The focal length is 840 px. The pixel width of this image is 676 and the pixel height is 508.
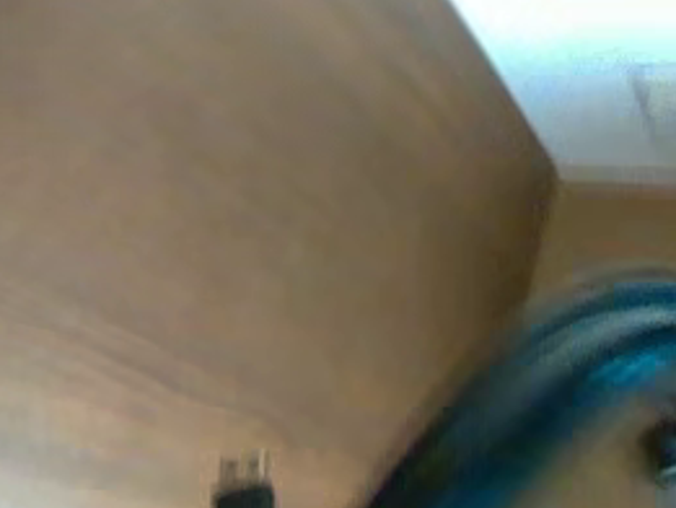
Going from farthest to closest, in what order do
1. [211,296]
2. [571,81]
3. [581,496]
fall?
[581,496] > [571,81] > [211,296]

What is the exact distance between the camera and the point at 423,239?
0.799 meters

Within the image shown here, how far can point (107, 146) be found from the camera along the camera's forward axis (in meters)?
0.460

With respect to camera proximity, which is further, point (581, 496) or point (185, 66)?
point (581, 496)

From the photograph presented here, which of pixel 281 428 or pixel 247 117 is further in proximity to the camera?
pixel 281 428

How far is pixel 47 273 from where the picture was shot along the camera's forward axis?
0.434 meters

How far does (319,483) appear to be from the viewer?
694 mm

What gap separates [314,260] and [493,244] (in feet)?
1.137

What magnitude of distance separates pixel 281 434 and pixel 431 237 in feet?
0.866

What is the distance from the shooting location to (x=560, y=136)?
3.231 ft

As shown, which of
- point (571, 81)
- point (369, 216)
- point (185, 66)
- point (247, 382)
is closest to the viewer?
point (185, 66)

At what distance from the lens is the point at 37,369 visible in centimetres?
43.4

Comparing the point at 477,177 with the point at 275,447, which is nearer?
the point at 275,447

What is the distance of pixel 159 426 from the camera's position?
521 mm

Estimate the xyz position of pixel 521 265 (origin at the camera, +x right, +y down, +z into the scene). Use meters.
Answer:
(0.213, 0.015, 1.025)

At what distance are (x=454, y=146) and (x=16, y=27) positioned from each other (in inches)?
19.75

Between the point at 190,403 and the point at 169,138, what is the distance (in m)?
0.172

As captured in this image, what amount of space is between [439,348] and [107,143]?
48.3 centimetres

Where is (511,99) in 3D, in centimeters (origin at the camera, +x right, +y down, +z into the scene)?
(18.0, -16.2, 92.7)

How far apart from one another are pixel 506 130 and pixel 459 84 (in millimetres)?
126

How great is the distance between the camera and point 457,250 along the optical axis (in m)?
0.864

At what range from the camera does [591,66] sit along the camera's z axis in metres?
0.826

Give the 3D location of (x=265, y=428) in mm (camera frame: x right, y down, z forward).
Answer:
(-55, 130, 619)
